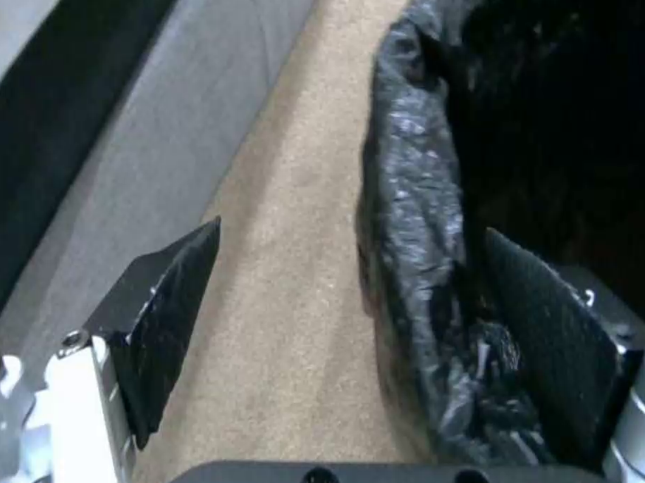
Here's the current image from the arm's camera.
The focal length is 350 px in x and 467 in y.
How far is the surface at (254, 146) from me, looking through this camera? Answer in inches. around 19.1 in
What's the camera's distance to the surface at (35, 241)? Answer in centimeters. around 24.2 cm
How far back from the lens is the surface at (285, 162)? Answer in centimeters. around 46.9 cm
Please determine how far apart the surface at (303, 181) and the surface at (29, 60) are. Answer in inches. around 11.6 in
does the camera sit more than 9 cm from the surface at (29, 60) yes
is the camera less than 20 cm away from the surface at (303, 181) no
